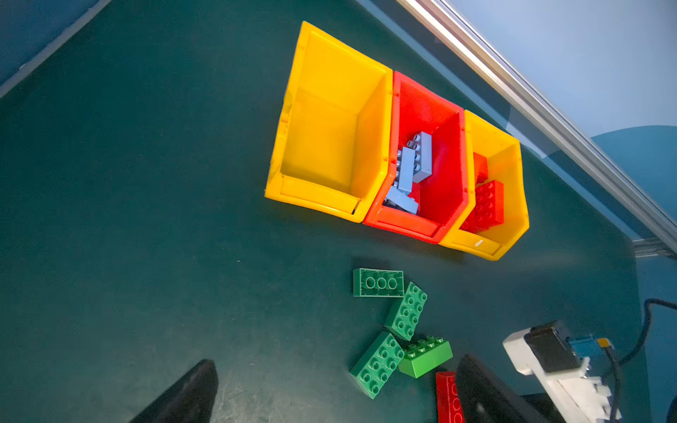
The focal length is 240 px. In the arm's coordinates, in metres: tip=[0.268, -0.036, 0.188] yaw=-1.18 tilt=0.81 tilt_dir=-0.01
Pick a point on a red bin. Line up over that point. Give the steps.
Red bin: pixel (439, 175)
Going straight down, the gripper lands at: (269, 317)
Gap right in the picture ≈ 0.227 m
Gap up in the picture ≈ 0.177 m
Picture right, in the arm's axes = (cos(yaw), sin(yaw)) = (cos(-1.18), sin(-1.18)) = (0.381, -0.925)
Picture up, in the arm's axes = (-sin(yaw), cos(yaw)) = (0.925, 0.381)
Move = gap right × picture right + gap up × picture up = 0.227 × (0.381, -0.925) + 0.177 × (0.925, 0.381) = (0.250, -0.143) m
Target = tip + move = (0.268, -0.036) + (0.250, -0.143) = (0.518, -0.179) m
Distance to move = √(0.250² + (-0.143)²) = 0.288 m
Lined up to begin with (within 0.02 m)? 0.288 ≥ 0.02, so no
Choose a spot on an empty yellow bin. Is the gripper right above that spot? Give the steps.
Empty yellow bin: pixel (330, 128)
Going straight down, the gripper lands at: (269, 317)
Gap right in the picture ≈ 0.068 m
Gap up in the picture ≈ 0.235 m
Picture right, in the arm's axes = (cos(yaw), sin(yaw)) = (cos(-1.18), sin(-1.18)) = (0.381, -0.925)
Picture up, in the arm's axes = (-sin(yaw), cos(yaw)) = (0.925, 0.381)
Move = gap right × picture right + gap up × picture up = 0.068 × (0.381, -0.925) + 0.235 × (0.925, 0.381) = (0.243, 0.027) m
Target = tip + move = (0.268, -0.036) + (0.243, 0.027) = (0.511, -0.009) m
Distance to move = √(0.243² + 0.027²) = 0.244 m
Lined up (within 0.02 m)? 0.244 ≥ 0.02, so no
